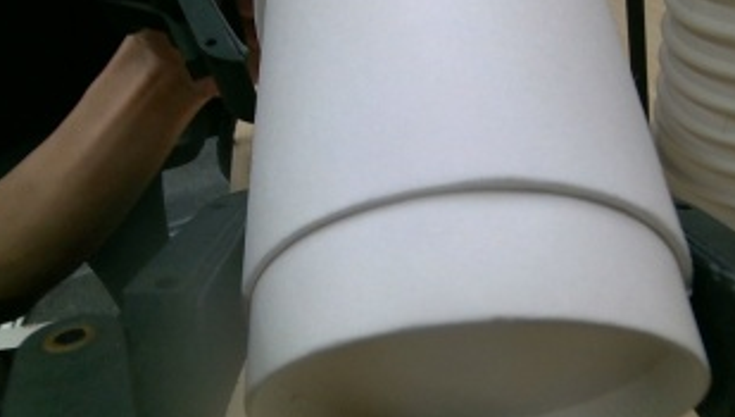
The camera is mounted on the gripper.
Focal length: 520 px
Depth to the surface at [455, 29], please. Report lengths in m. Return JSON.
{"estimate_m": 0.062}
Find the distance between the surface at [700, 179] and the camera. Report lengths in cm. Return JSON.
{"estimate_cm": 17.8}
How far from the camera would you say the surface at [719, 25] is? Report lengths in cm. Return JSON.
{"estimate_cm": 14.3}
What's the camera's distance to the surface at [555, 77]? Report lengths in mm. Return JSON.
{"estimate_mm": 60}
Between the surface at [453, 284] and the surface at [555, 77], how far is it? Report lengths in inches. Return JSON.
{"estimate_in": 1.2}
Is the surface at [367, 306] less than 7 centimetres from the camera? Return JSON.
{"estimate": true}
